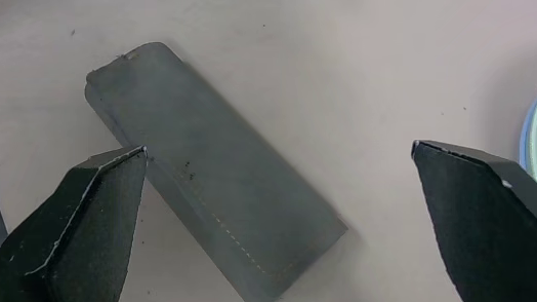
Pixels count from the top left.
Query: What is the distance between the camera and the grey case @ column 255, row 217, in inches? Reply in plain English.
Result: Looking through the camera, the grey case @ column 255, row 217 is about 7.1 in away.
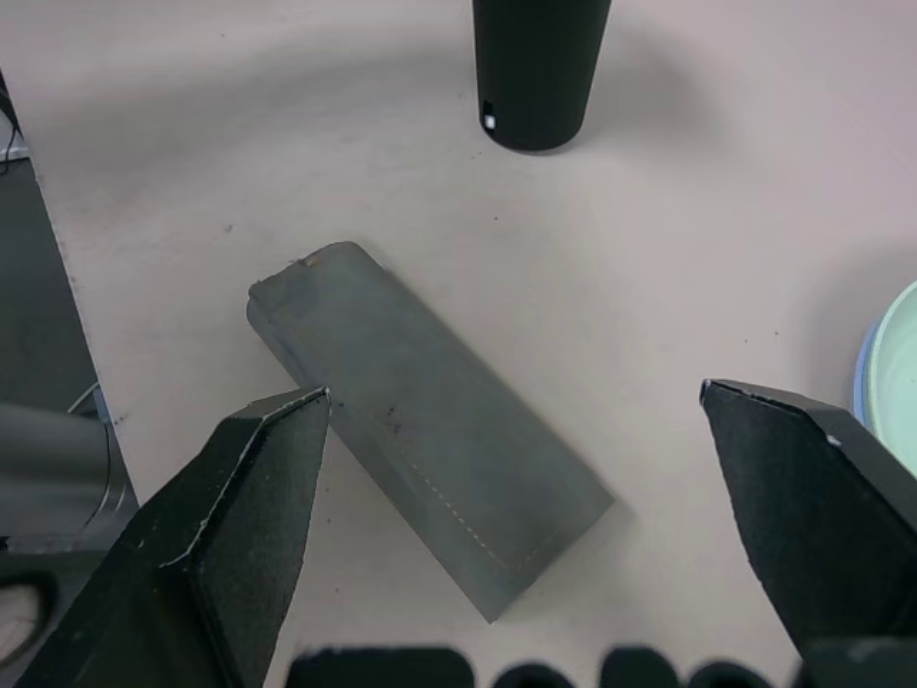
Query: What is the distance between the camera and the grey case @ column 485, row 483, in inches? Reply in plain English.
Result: Looking through the camera, the grey case @ column 485, row 483 is about 7.2 in away.
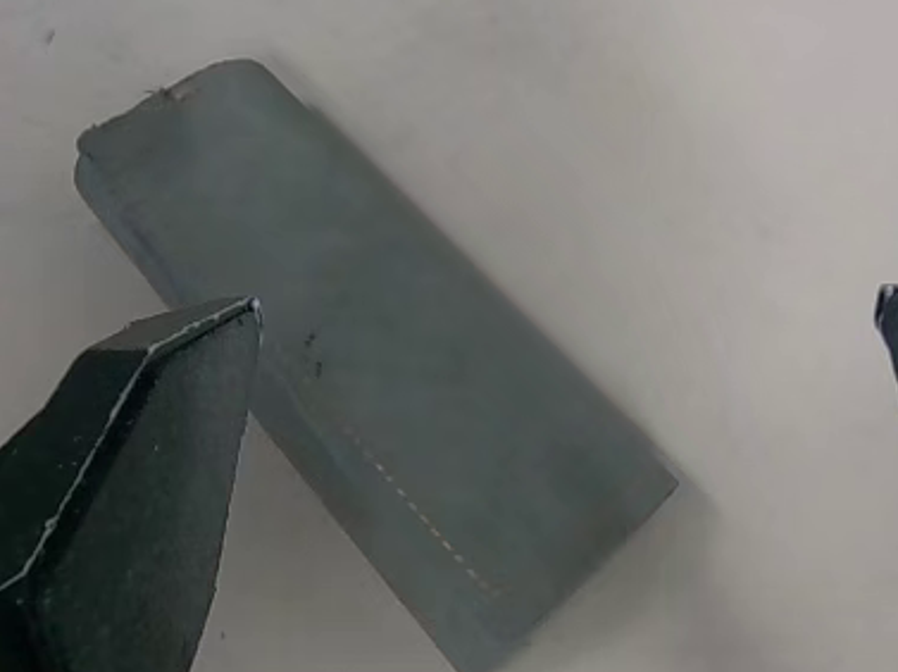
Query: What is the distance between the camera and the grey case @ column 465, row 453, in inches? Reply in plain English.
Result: Looking through the camera, the grey case @ column 465, row 453 is about 7.3 in away.
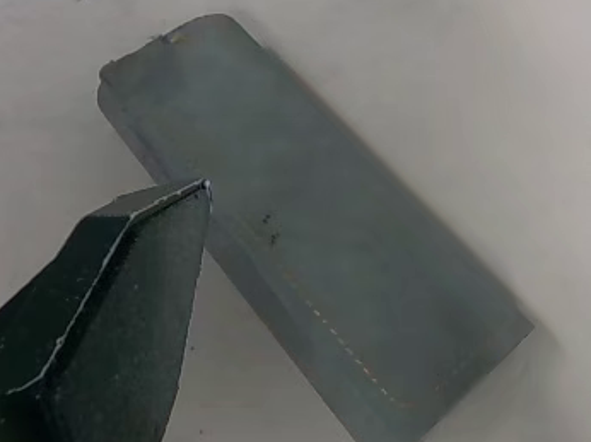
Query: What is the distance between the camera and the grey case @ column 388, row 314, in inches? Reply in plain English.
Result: Looking through the camera, the grey case @ column 388, row 314 is about 7.1 in away.
